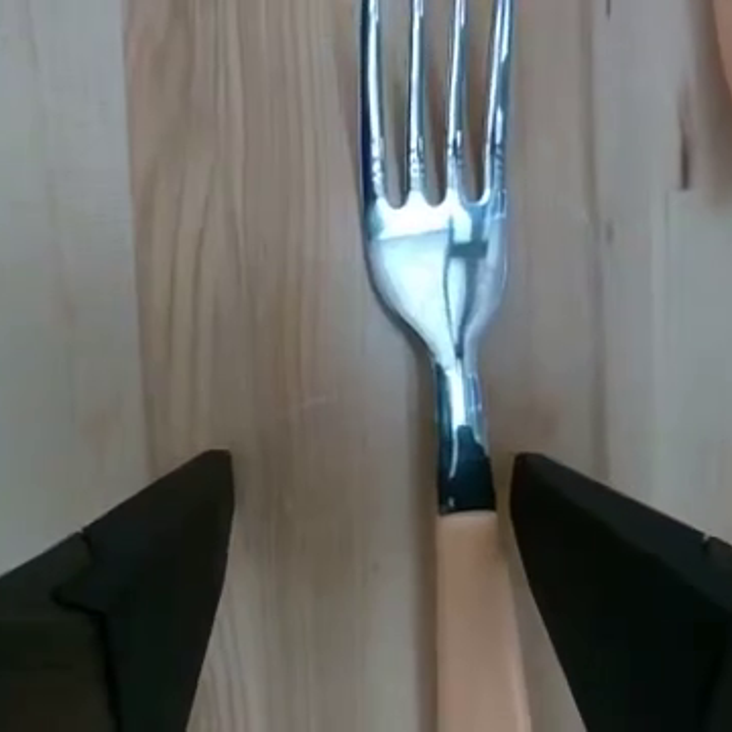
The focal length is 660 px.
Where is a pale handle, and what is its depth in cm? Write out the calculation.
Pixel: (480, 678)
Edge pixels: (439, 621), (516, 621)
Size in pixels = 516 - 439 = 77 px
Real size: about 1.2 cm
Distance from the camera = focal length * real size / size in pixels = 660 * 1.2 / 77 = 10.3 cm
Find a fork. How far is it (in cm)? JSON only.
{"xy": [436, 242], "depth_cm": 10.3}
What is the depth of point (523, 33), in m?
0.106
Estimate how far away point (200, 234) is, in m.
0.104
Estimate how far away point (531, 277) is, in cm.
10.9
